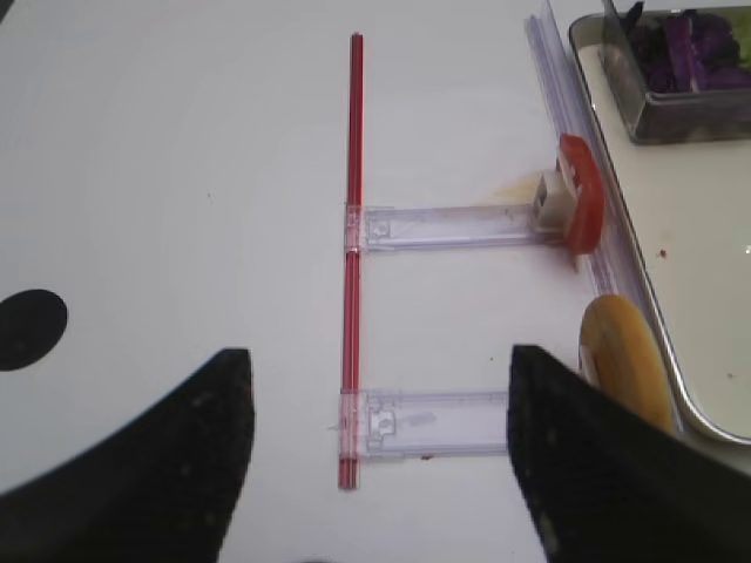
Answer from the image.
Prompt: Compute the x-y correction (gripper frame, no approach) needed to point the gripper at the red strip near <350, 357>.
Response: 0.015 meters to the left, then 0.122 meters down.

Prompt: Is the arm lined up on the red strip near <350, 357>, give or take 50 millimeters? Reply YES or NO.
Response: NO.

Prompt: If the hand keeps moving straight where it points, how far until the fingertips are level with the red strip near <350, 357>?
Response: 0.210 meters.

